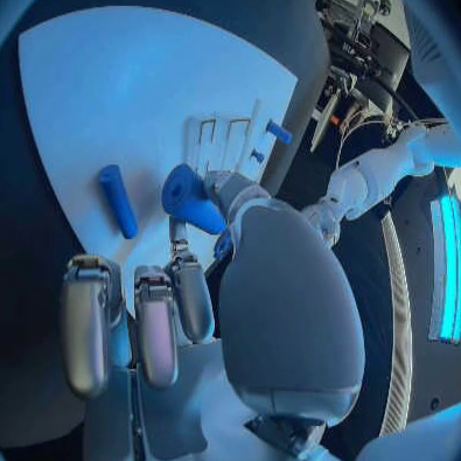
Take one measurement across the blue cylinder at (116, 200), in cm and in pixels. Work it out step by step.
Physical size ≈ 4.8 cm
Endpoints: (106, 167), (129, 238)
Size in the image = sqrt((129 - 106)^2 + (238 - 167)^2) = 75 px
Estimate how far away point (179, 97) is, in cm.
9.7
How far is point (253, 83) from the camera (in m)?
0.15
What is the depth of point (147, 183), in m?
0.12
